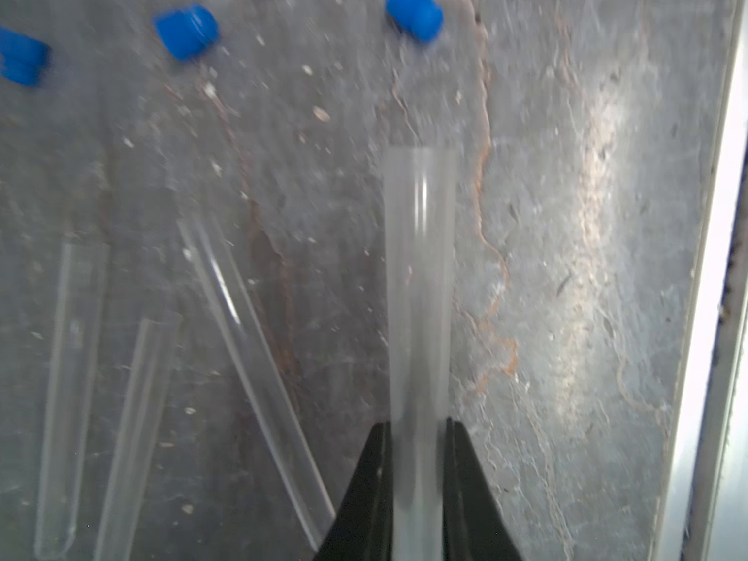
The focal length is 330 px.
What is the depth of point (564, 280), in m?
0.135
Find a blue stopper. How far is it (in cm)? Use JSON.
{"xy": [413, 10], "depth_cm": 12.8}
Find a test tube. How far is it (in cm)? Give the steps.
Pixel: (222, 286)
Opposite edges: (243, 387), (279, 373)
Apparent size = √((279 - 243)² + (387 - 373)²) = 39 px
Physical size ≈ 1.9 cm
Depth = focal length × physical size / apparent size = 330 × 1.9 / 39 = 16.1 cm
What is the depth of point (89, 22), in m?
0.156
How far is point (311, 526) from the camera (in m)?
0.154
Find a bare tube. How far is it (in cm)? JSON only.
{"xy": [81, 282], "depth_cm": 16.3}
